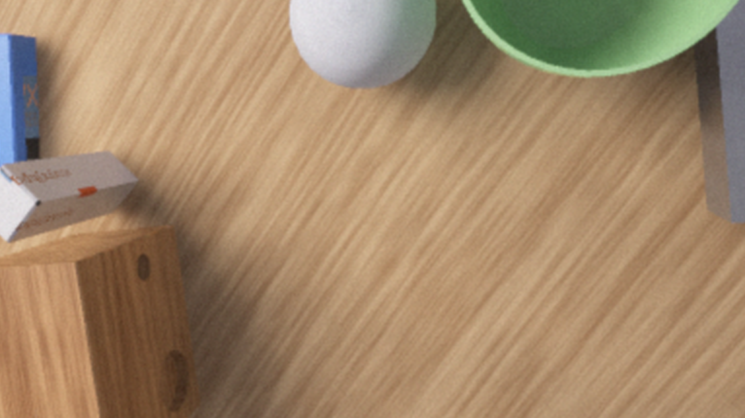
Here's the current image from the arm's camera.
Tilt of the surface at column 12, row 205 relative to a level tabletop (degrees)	0 deg
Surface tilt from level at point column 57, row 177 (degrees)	90 deg
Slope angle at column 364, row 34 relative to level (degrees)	23 deg
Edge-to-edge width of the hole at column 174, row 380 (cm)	2 centimeters
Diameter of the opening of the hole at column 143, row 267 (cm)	1 centimeter
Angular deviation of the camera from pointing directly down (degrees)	14 deg
